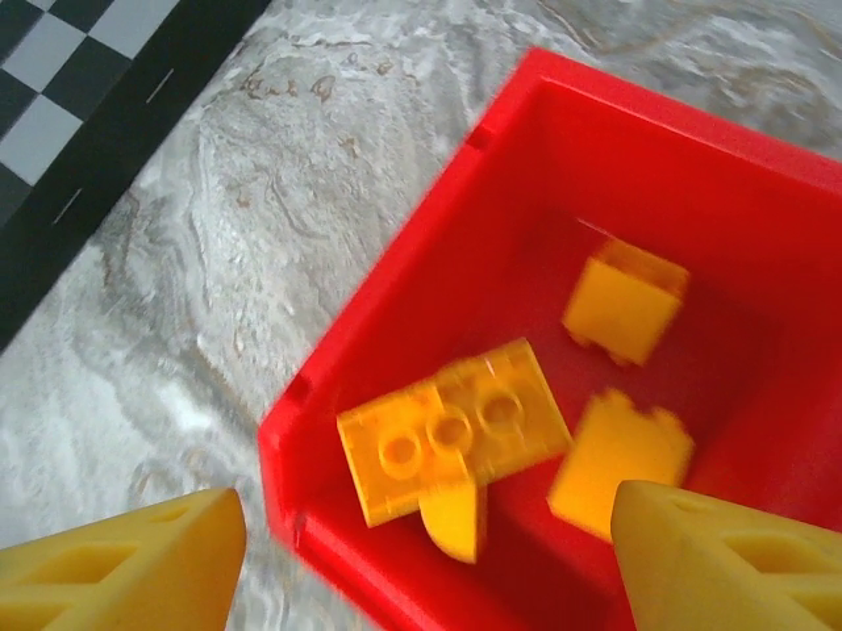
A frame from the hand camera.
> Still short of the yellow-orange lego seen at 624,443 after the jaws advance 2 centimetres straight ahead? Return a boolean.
True
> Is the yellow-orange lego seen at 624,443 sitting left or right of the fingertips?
Right
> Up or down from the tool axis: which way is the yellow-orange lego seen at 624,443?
Down
